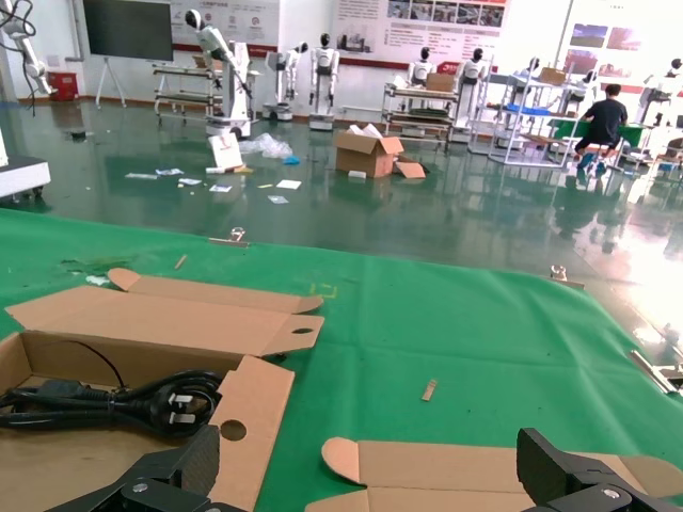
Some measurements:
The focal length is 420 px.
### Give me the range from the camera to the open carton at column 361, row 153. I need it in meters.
about 4.20 meters

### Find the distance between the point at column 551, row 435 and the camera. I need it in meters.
about 0.40 meters

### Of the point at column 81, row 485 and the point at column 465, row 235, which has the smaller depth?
the point at column 81, row 485

